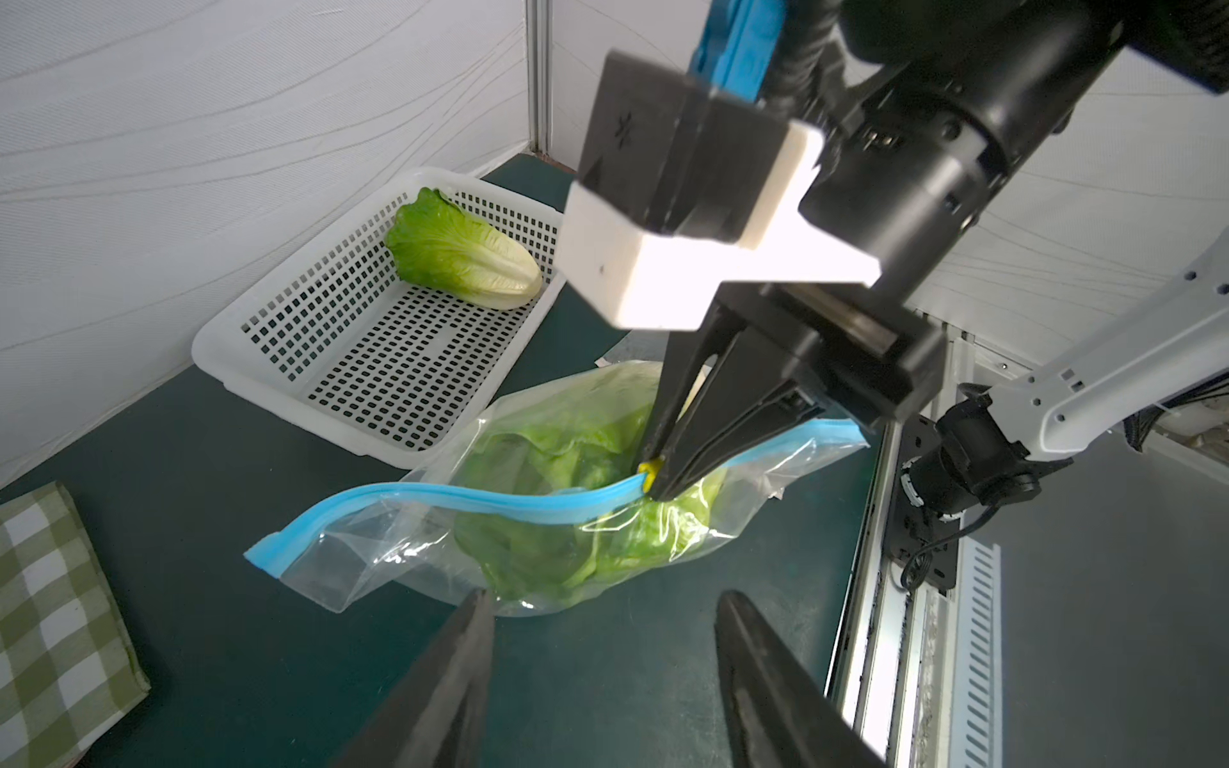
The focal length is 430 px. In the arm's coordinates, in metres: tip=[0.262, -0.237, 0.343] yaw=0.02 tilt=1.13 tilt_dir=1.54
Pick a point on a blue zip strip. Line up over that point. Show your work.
Blue zip strip: pixel (573, 507)
Where the gripper would land: (566, 698)
Offset right in the picture ≈ -0.007 m
Offset up in the picture ≈ 0.041 m
Picture right, in the arm's axes = (cos(yaw), sin(yaw)) = (cos(0.02), sin(0.02)) = (1.000, 0.020)
Picture up, in the arm's axes = (-sin(yaw), cos(yaw)) = (-0.020, 1.000)
Move = offset right * picture right + offset up * picture up = -0.007 * (1.000, 0.020) + 0.041 * (-0.020, 1.000) = (-0.008, 0.041) m
New position = tip + move = (0.262, -0.237) + (-0.008, 0.041) = (0.254, -0.196) m
Length of the move = sqrt((-0.008)^2 + 0.041^2) = 0.042 m
Lined up before moving (within 0.02 m)? 0.042 >= 0.02, so no
